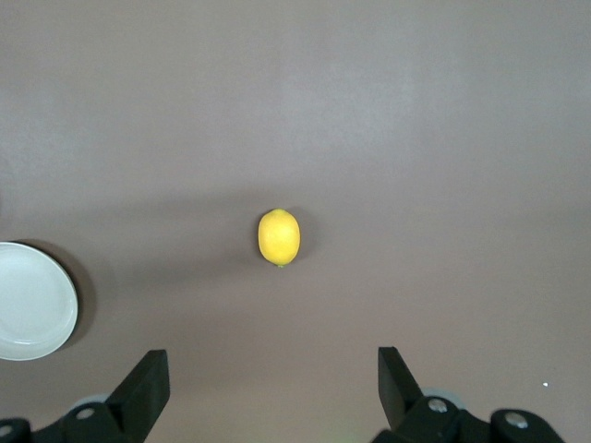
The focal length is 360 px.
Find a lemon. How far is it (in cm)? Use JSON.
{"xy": [279, 237], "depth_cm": 50.9}
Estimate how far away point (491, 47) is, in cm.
52.0
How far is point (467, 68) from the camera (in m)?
0.525
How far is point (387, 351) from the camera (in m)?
0.142
